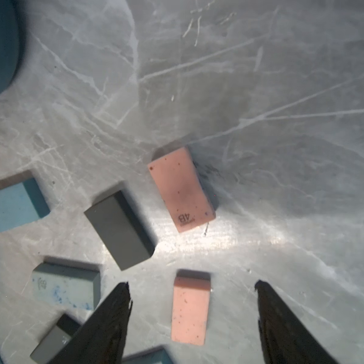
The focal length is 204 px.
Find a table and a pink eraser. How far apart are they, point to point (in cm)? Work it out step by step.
Table: at (317, 189), depth ≈ 12.1 cm
Pink eraser: at (190, 311), depth ≈ 13.9 cm
Difference across the image ≈ 10.9 cm
Depth difference = 13.9 - 12.1 = 1.8 cm
Straight-line distance = √(difference across the image² + depth difference²) = √(10.9² + 1.8²) = 11.0 cm
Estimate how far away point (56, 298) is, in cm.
14.6
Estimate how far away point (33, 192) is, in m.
0.13
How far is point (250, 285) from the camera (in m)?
0.14
